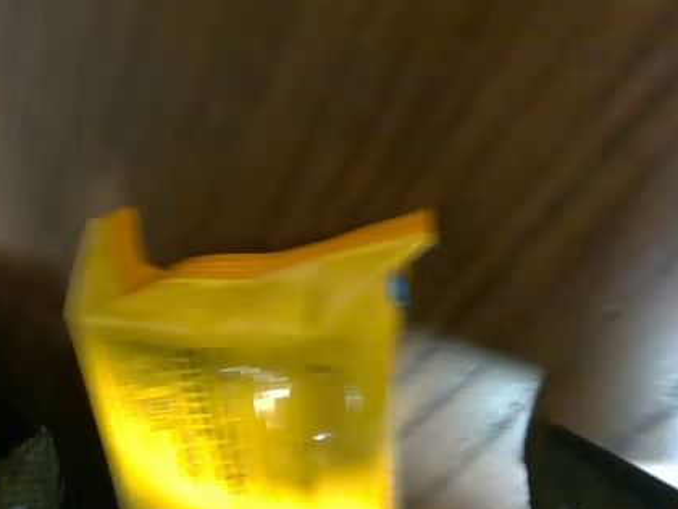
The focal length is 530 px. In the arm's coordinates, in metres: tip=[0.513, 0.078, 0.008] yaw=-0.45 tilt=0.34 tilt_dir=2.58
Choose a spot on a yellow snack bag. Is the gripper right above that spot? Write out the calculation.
Yellow snack bag: at (236, 343)
Going straight down, the gripper lands at: (286, 466)
Gap right in the picture ≈ -0.004 m
Gap up in the picture ≈ 0.029 m
Picture right, in the arm's axes = (cos(yaw), sin(yaw)) = (cos(-0.45), sin(-0.45)) = (0.900, -0.435)
Picture up, in the arm's axes = (-sin(yaw), cos(yaw)) = (0.435, 0.900)
Move = gap right × picture right + gap up × picture up = -0.004 × (0.900, -0.435) + 0.029 × (0.435, 0.900) = (0.009, 0.028) m
Goal = tip + move = (0.513, 0.078) + (0.009, 0.028) = (0.522, 0.106) m
Distance to move = √(0.009² + 0.028²) = 0.029 m
Lined up (within 0.02 m)? 0.029 ≥ 0.02, so no
